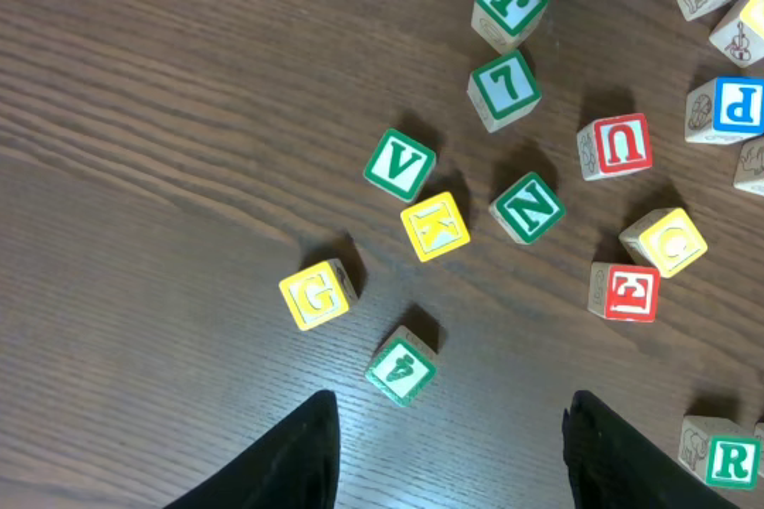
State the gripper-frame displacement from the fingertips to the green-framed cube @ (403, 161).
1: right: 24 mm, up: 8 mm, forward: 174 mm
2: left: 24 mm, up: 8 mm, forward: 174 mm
2
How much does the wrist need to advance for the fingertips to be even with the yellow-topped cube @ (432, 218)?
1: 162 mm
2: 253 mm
1
